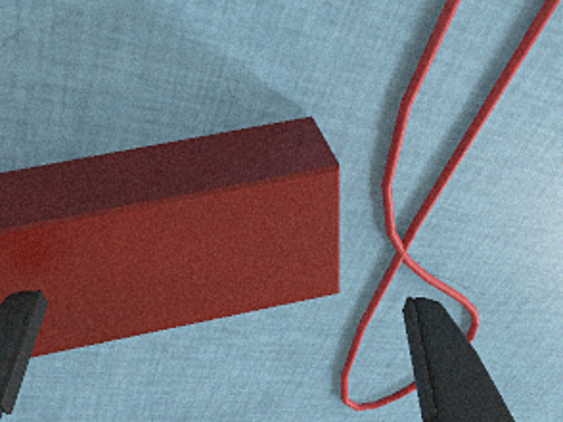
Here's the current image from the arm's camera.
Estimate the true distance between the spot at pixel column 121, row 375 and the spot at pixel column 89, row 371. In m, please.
Roughly 0.011 metres in a straight line.
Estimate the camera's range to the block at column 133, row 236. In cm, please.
Estimated at 11.8 centimetres.
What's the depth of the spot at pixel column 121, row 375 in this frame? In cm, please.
The spot at pixel column 121, row 375 sits about 18.5 centimetres away.
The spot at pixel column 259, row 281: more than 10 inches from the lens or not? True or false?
False
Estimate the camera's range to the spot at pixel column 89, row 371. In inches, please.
Estimated at 7.1 inches.
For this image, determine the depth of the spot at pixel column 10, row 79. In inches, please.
4.5 inches from the camera.
